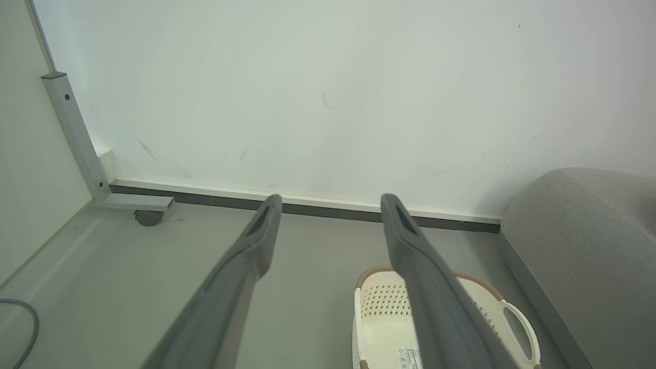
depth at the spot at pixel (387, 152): 68.8 centimeters.
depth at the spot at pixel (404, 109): 62.6 centimeters.
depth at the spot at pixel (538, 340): 55.5 centimeters.
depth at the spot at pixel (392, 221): 9.5 centimeters.
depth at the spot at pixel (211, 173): 70.7 centimeters.
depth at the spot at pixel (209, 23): 51.2 centimeters.
